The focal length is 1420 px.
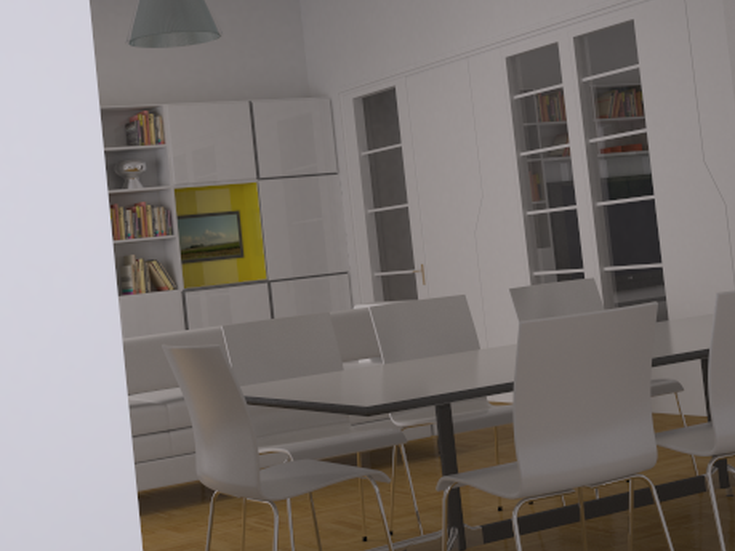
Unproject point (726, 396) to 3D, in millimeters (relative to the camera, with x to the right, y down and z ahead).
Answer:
(1057, 354, 4203)

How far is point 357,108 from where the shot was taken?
11536mm

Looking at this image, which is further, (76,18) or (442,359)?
(442,359)

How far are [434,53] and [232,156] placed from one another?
1.99 m

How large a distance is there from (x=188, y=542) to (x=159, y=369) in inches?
43.3

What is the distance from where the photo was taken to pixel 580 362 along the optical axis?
388 cm

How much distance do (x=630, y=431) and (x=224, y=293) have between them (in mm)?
7547

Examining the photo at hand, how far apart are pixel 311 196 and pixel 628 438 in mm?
7890

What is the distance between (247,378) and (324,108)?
6523 mm

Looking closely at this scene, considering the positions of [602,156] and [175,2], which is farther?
[602,156]

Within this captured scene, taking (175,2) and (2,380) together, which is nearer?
(2,380)

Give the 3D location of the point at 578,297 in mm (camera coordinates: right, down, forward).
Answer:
(951, 95, 6398)

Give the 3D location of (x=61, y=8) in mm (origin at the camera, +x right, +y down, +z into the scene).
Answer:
(-286, -249, 1316)

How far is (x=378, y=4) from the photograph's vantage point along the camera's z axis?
11015 mm

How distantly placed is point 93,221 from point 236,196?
10.4 m

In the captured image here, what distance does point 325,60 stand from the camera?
11.9 m

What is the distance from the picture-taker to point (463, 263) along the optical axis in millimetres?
10335

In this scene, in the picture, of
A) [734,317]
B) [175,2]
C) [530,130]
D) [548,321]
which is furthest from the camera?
[530,130]

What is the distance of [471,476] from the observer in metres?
4.14

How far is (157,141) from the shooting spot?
11165 mm

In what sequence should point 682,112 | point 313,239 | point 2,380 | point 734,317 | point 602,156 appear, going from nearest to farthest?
point 2,380, point 734,317, point 682,112, point 602,156, point 313,239

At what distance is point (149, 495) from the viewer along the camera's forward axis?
299 inches

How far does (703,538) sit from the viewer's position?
16.9ft
